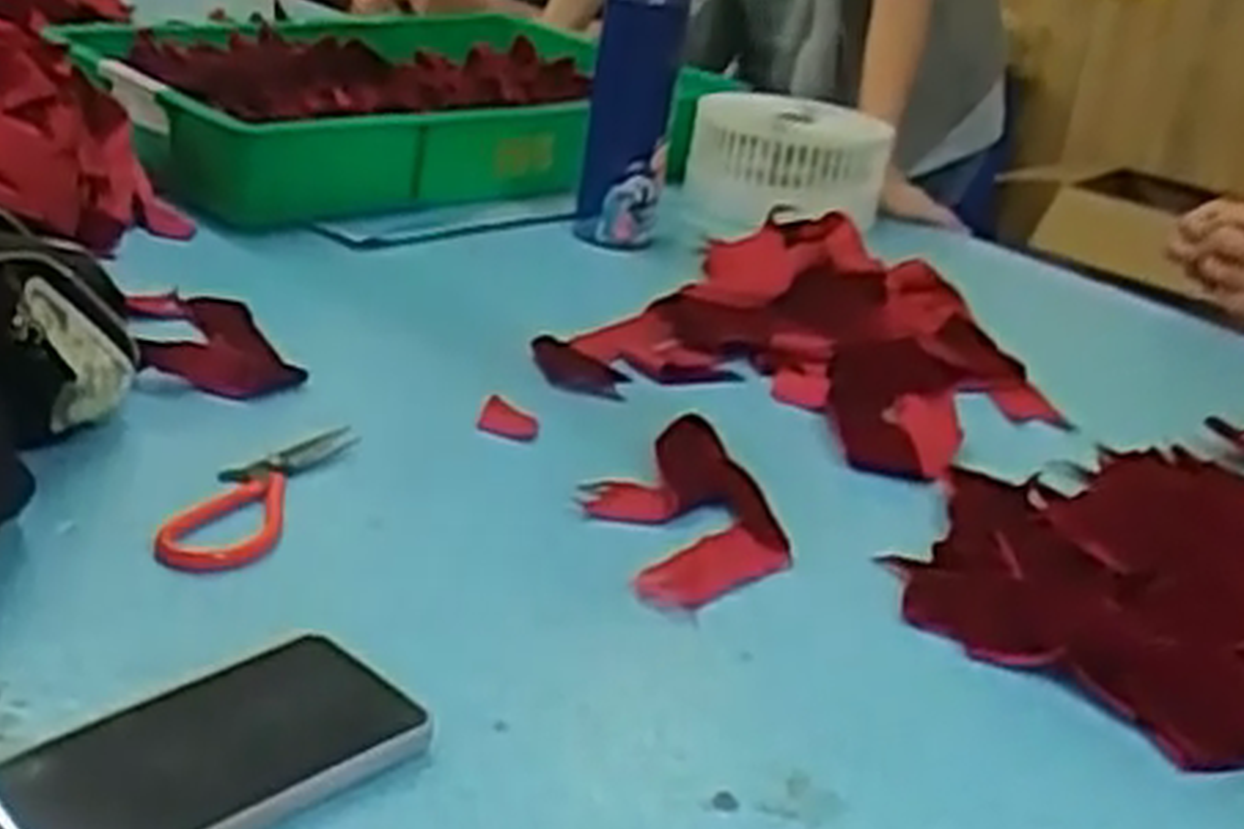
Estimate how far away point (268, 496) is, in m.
0.78
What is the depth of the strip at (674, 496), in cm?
79.7
